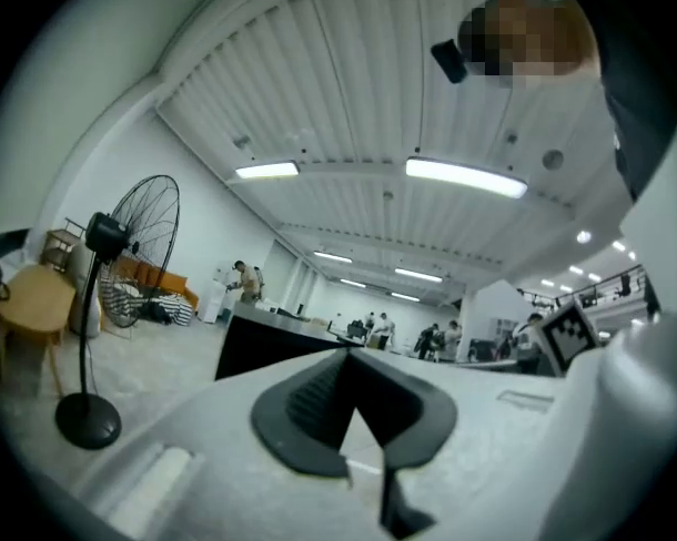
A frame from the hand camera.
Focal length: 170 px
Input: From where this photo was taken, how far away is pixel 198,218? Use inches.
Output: 107.4
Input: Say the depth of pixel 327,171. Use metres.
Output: 2.105
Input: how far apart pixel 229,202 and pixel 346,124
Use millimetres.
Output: 3110
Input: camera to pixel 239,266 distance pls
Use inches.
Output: 143.8
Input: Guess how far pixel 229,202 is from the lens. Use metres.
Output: 3.269
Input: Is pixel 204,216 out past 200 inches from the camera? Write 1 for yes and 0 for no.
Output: 0
